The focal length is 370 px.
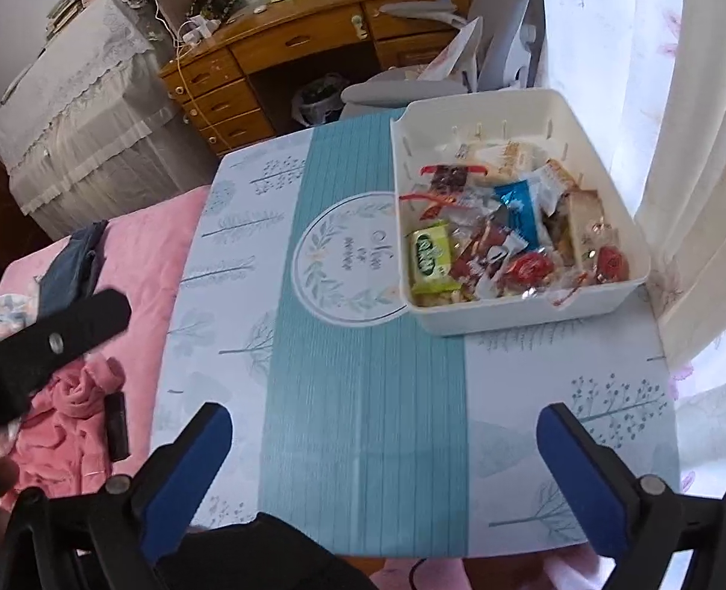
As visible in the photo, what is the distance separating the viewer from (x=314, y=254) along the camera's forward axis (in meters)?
0.502

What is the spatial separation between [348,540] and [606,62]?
67.2 centimetres

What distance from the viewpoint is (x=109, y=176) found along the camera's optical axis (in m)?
1.451

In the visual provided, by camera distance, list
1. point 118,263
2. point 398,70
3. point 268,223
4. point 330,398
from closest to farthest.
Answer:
point 330,398 → point 268,223 → point 118,263 → point 398,70

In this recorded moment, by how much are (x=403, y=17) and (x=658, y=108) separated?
1.006 metres

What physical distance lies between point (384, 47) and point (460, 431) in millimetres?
1208

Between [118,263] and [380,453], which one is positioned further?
[118,263]

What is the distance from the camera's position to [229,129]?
1396 mm

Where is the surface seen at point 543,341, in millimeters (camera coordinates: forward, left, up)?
(358, -192, -50)

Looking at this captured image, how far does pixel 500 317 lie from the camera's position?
13.29 inches

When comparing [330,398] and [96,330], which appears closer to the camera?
[96,330]

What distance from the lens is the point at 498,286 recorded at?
13.43 inches

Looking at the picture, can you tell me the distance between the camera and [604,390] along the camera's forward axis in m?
0.313

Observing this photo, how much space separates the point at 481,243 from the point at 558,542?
1.024ft

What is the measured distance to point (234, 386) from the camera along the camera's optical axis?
1.457 ft

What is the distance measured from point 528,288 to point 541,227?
9.6 cm

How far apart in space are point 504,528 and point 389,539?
115mm

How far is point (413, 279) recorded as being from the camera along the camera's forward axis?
1.187 feet

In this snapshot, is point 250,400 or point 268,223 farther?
point 268,223

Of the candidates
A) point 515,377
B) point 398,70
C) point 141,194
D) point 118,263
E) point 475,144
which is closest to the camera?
point 515,377

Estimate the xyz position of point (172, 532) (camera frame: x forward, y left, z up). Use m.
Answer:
(0.073, 0.052, -0.062)

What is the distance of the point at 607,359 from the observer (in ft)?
1.067

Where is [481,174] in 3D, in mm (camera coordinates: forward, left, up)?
(403, -139, 144)
